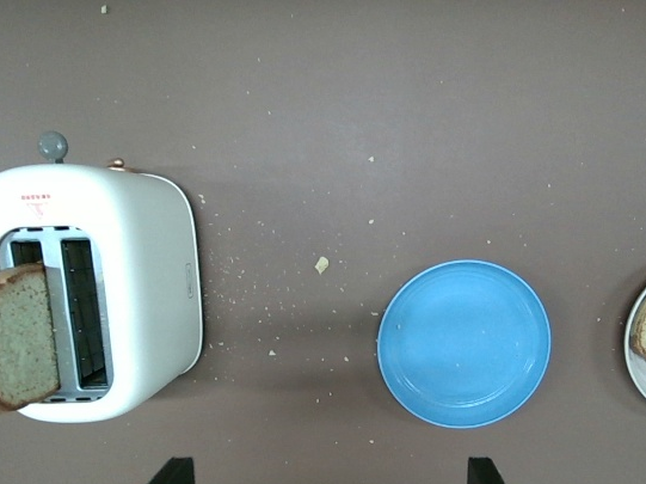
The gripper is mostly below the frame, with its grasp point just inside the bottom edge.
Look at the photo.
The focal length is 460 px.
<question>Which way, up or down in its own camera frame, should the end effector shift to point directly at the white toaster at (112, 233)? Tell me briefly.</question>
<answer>Needs to go up.</answer>
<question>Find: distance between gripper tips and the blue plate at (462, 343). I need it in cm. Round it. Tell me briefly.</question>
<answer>40 cm in a straight line.</answer>
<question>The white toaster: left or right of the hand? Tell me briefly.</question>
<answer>I'd say left.</answer>
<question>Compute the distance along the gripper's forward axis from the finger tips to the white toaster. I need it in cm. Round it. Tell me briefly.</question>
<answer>Estimated 22 cm.</answer>
